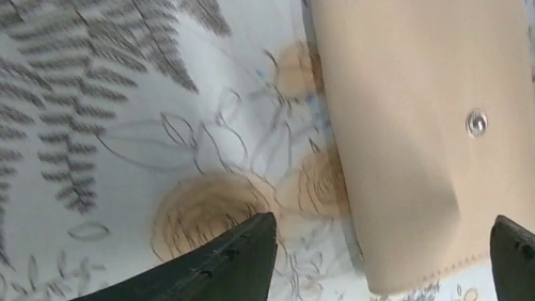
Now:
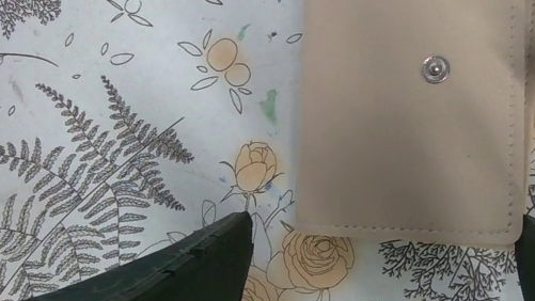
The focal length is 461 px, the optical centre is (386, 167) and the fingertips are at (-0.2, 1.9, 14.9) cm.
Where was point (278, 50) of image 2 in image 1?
out of view
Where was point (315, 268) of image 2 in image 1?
[327, 196]
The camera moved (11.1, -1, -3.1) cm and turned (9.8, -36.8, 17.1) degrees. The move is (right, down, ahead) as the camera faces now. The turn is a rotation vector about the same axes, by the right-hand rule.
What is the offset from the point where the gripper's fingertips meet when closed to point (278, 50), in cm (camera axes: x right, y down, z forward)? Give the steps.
Same point in image 1: out of view, so can't triangulate
Depth by eye ≈ 16.9 cm
Right of the camera = (x - centre x) · depth / focal length = (278 - 386) · 16.9 / 461 = -4.0 cm
Down from the camera = (y - centre y) · depth / focal length = (50 - 167) · 16.9 / 461 = -4.3 cm
From the fingertips = (right, down, depth) - fingertips = (-4.0, -4.3, 16.9) - (-0.2, 1.9, 14.9) = (-3.8, -6.2, 2.0) cm
Between the fingers? no
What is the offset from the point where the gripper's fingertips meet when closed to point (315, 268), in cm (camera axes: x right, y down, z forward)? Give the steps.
Same point in image 1: (327, 196)
Lens distortion: small
Without the rotation = (327, 196) rotated by (-9.8, 36.8, -17.1) degrees = (674, 257)
Shift in x = 674 - 315 = 359 px
Pixels from centre = 674 - 386 = 288 px
Depth = (focal length · move right - pixels from centre · move ahead) / shift = (461 · 11.1 - 288 · (-3.1)) / 359 = (5117.1 - (-892.8)) / 359 = 6009.9 / 359 = 16.7 cm
Right of the camera = (x - centre x) · depth / focal length = (315 - 386) · 16.7 / 461 = -2.6 cm
Down from the camera = (y - centre y) · depth / focal length = (268 - 167) · 16.7 / 461 = 3.7 cm
From the fingertips = (right, down, depth) - fingertips = (-2.6, 3.7, 16.7) - (-0.2, 1.9, 14.9) = (-2.4, 1.8, 1.8) cm
Between the fingers? no
